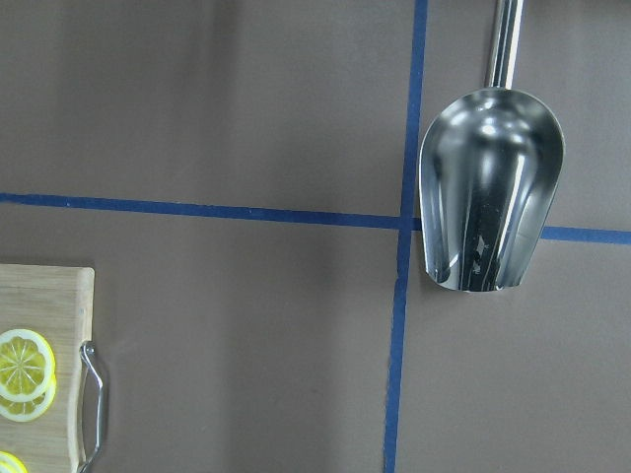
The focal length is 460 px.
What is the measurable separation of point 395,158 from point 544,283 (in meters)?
0.150

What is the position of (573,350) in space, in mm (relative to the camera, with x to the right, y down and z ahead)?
(195, 88, 346)

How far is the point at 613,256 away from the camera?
34.5 centimetres

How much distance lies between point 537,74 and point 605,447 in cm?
29.0

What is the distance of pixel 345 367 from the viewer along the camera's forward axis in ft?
1.198

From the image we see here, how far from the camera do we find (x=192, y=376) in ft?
1.243

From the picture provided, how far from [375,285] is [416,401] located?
0.096 meters

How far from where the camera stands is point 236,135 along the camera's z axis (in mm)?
382

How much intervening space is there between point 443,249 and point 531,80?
153mm

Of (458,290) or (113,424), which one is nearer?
(458,290)

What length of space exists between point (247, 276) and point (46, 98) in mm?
241

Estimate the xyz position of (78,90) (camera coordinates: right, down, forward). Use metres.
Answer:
(-0.209, -0.127, 0.399)

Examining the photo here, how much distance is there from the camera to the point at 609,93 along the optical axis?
0.349 m

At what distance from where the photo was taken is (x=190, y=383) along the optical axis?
1.243 ft

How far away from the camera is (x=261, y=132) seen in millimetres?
379

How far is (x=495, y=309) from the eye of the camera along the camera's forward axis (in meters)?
0.354

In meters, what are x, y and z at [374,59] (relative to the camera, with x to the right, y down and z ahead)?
(0.047, -0.143, 0.371)

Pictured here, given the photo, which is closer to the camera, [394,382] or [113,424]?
[394,382]

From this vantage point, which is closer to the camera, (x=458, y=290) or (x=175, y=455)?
(x=458, y=290)

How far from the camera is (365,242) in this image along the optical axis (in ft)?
1.203

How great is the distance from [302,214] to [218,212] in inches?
2.79
